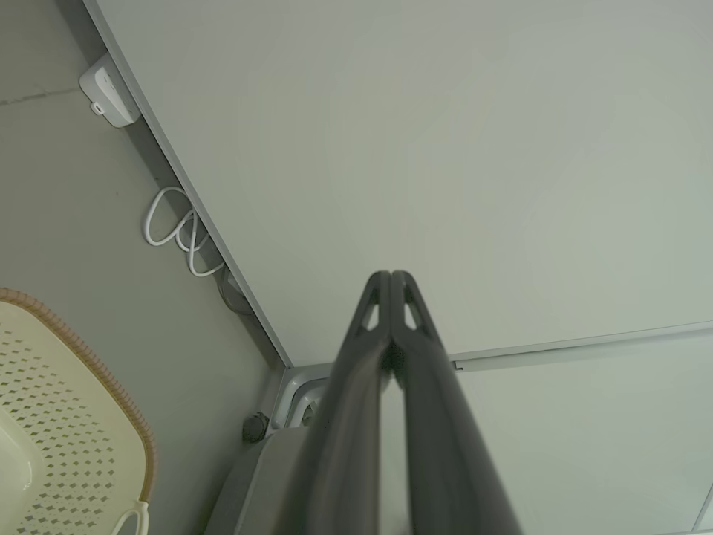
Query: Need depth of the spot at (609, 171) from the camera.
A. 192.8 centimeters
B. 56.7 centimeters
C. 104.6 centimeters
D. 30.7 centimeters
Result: B
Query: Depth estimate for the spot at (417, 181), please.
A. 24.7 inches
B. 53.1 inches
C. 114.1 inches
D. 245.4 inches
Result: A
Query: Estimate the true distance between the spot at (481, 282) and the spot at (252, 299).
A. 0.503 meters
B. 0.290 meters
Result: A
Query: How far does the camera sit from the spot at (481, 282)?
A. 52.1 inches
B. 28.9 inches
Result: B
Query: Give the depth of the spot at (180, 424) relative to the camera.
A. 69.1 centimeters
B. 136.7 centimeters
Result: A
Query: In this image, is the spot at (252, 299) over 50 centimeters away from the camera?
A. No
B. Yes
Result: B
